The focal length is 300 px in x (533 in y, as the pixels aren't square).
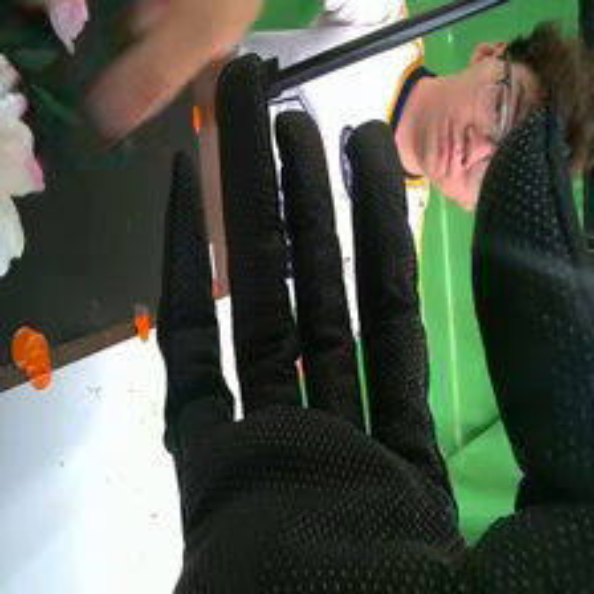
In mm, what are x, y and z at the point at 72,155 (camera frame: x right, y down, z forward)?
(-144, -50, 188)

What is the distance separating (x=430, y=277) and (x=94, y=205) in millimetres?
1204

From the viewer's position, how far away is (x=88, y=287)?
19.0 cm

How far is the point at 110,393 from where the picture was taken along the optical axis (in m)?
0.20

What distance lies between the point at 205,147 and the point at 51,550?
0.26 m

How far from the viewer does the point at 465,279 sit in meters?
1.18

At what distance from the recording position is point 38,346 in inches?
6.27

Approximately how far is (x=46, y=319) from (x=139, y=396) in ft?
0.23

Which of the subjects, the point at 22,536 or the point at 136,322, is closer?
the point at 22,536

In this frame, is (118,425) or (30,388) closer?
(30,388)

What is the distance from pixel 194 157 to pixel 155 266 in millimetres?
102

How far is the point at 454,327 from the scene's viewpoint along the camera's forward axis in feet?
3.88

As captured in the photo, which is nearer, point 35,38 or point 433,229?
point 35,38

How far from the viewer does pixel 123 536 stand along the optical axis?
19.8 centimetres

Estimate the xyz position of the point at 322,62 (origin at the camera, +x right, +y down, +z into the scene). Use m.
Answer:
(0.033, -0.197, 0.450)

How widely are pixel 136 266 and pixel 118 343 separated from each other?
3.9 centimetres

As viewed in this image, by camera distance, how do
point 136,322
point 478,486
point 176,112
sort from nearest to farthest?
point 136,322, point 176,112, point 478,486

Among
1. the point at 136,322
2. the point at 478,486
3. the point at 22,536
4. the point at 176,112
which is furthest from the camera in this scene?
the point at 478,486

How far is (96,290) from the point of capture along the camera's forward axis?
0.20 metres

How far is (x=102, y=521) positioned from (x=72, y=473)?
0.03 meters

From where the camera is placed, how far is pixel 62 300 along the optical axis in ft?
0.57

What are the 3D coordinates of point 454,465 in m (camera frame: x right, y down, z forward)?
(0.614, 0.381, 1.182)

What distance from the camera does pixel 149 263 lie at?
0.806ft
